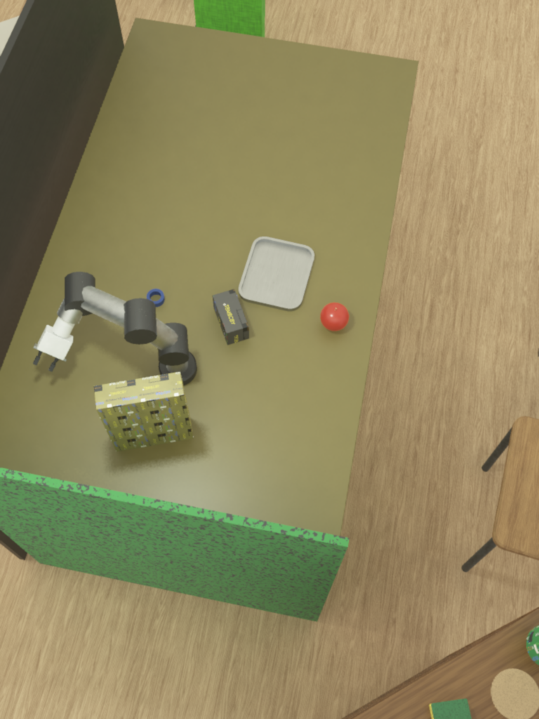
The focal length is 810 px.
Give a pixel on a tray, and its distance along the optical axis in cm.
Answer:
(276, 274), 229.5 cm

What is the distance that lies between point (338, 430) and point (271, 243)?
1.956ft

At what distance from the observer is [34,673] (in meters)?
2.673

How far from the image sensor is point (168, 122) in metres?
2.537

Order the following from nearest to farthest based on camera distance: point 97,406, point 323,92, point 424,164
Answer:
point 97,406 → point 323,92 → point 424,164

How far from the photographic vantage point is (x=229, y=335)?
7.068 feet

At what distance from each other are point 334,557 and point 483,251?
76.15 inches

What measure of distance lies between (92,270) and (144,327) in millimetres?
518

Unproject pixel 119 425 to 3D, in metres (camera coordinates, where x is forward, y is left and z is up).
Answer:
(1.918, 0.353, -0.156)

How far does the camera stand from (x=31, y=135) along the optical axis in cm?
224.4

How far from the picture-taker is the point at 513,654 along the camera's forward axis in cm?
161.2

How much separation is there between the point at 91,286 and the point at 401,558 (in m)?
1.517

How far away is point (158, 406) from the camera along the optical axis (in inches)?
73.18

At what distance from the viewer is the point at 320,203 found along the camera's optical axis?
2.407 m

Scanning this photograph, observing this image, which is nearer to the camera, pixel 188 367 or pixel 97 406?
pixel 97 406

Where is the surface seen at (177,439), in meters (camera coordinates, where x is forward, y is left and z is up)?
(2.065, 0.232, -0.202)

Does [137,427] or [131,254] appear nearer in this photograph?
[137,427]

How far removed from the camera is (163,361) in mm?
2020
